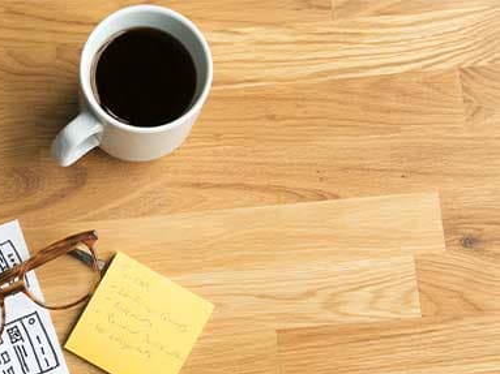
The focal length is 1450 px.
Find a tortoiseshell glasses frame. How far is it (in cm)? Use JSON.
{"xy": [5, 291], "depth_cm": 98.7}
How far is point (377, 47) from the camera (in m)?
1.023
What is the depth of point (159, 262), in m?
1.006
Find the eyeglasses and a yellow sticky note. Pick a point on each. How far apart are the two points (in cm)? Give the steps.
Eyeglasses: at (12, 282), depth ≈ 98.9 cm
Yellow sticky note: at (140, 326), depth ≈ 99.7 cm
Offset across the image ≈ 9.3 cm
Depth offset = 99.7 − 98.9 = 0.8 cm
Straight-line distance = √(offset across the image² + depth offset²) = √(9.3² + 0.8²) = 9.3 cm
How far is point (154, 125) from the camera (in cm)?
96.6
